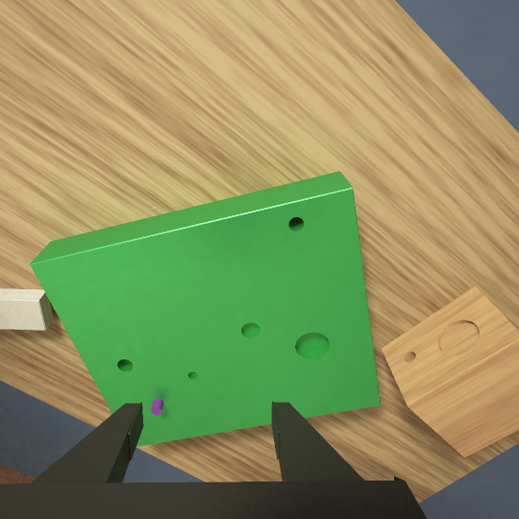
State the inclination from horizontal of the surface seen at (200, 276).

Approx. 0 deg.

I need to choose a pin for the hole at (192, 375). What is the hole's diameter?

Approx. 0.6 cm.

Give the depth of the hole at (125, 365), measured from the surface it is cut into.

Approx. 0.7 cm.

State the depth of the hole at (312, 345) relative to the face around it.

Approx. 0.7 cm.

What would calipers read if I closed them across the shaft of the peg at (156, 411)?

Approx. 0.7 cm.

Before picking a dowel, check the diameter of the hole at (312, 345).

Approx. 2.1 cm.

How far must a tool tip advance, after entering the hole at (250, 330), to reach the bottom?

Approx. 0.5 cm.

